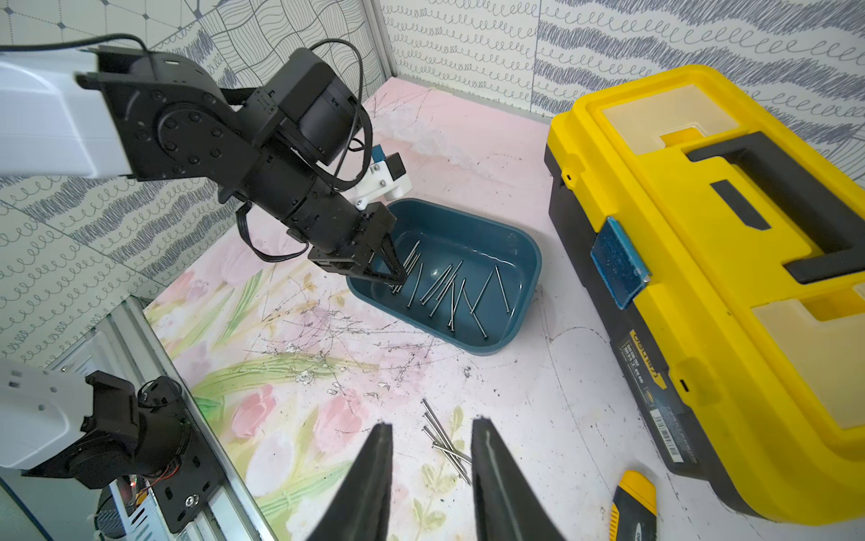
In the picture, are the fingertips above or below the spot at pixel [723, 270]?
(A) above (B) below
(B) below

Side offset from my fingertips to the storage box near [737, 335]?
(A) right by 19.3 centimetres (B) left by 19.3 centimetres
(A) right by 19.3 centimetres

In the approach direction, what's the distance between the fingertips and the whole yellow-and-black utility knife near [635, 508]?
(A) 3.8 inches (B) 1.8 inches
(A) 3.8 inches

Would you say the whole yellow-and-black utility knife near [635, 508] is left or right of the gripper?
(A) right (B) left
(A) right

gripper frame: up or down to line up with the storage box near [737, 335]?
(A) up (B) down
(B) down

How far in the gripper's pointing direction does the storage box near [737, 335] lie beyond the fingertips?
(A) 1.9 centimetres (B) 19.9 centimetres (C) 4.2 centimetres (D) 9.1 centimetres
(D) 9.1 centimetres

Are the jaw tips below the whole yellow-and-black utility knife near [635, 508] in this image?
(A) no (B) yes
(A) no

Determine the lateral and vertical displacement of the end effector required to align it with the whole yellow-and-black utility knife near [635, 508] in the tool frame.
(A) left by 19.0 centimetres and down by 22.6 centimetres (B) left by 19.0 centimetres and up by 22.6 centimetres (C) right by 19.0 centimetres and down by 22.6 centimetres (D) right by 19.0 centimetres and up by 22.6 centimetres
(C) right by 19.0 centimetres and down by 22.6 centimetres

